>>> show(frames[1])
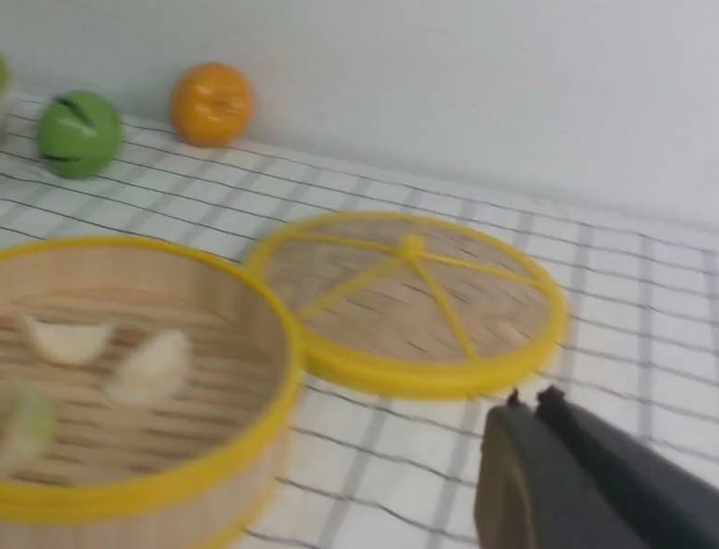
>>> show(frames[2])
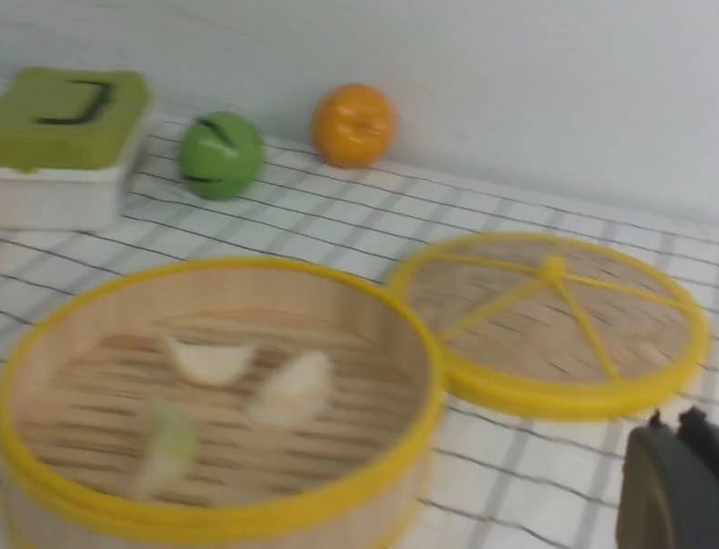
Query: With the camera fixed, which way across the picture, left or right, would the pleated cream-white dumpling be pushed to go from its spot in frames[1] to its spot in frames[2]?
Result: Right.
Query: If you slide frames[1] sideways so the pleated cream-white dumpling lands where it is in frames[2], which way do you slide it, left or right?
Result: Right.
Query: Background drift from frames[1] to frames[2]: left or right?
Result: Right.
